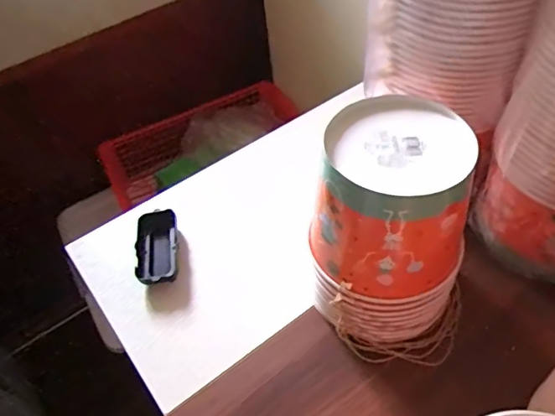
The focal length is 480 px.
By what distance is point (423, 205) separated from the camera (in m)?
0.388

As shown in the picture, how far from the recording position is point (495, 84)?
500mm

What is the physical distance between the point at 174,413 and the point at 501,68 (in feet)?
1.593

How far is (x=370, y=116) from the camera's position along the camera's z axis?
1.512 ft

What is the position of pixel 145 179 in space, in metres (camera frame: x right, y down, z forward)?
(-0.323, -0.071, 1.177)

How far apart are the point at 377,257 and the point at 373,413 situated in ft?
0.571

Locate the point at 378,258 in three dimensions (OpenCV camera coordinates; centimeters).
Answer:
(9.0, 4.5, 43.0)

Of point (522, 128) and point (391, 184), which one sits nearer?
point (391, 184)

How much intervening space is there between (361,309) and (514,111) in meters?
0.248

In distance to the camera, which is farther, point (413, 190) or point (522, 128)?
point (522, 128)

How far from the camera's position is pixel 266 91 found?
3.986 feet

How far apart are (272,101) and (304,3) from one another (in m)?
0.266

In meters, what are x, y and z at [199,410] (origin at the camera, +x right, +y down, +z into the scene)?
(-0.081, 0.210, 0.499)

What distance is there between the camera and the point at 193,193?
72.2cm

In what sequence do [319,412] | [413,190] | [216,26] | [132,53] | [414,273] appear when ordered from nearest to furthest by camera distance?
1. [413,190]
2. [414,273]
3. [319,412]
4. [132,53]
5. [216,26]

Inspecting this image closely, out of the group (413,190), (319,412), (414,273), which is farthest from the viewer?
(319,412)

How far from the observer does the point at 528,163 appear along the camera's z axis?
45.5cm

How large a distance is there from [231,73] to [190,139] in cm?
25.1

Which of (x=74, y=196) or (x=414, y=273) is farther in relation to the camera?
(x=74, y=196)

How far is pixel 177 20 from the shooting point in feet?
3.544

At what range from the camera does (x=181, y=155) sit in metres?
1.185

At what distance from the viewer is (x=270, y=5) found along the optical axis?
1.225 metres

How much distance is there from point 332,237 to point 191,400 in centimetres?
23.2
